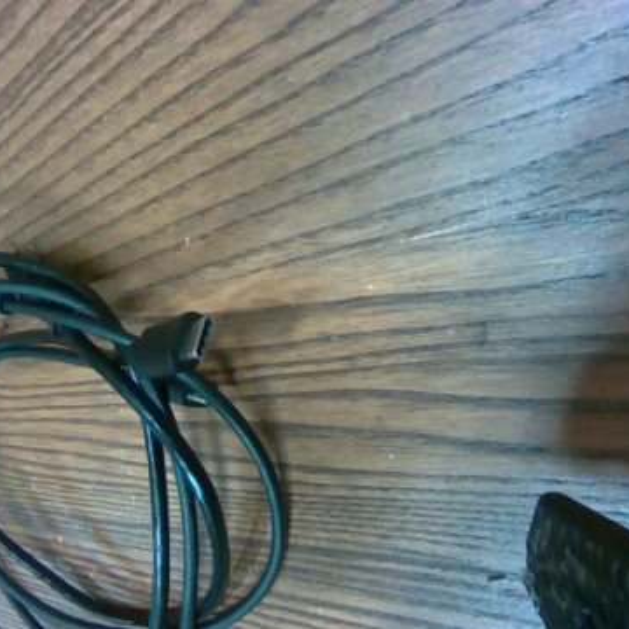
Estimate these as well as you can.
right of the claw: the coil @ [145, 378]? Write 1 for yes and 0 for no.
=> 0
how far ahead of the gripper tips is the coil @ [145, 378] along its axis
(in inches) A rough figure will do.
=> Roughly 2 inches.
